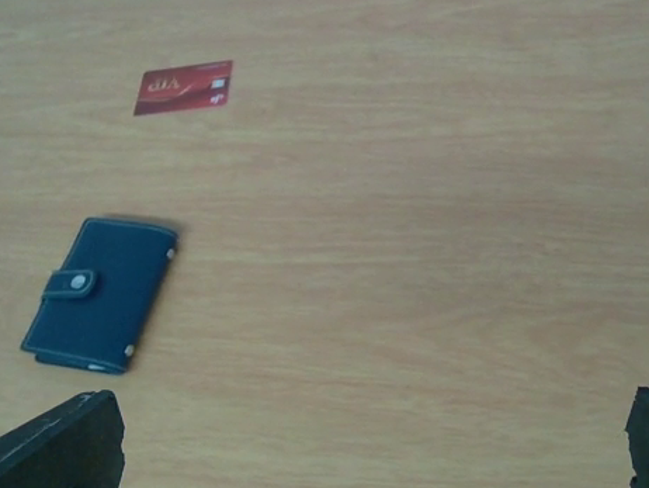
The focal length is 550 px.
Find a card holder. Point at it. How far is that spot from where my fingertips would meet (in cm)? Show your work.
Where the fingertips would meet: pixel (373, 424), depth ≈ 9.5 cm
Card holder: pixel (97, 301), depth ≈ 37.3 cm
Forward = object depth − fingertip depth = 37.3 − 9.5 = 27.8 cm
Right of the fingertips ≈ -18.5 cm
Down from the fingertips ≈ 1.6 cm
Total distance = √(forward² + right² + down²) = √(27.8² + (-18.5)² + 1.6²) = 33.4 cm
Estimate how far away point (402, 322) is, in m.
0.354
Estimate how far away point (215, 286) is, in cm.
38.6
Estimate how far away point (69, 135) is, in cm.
47.8
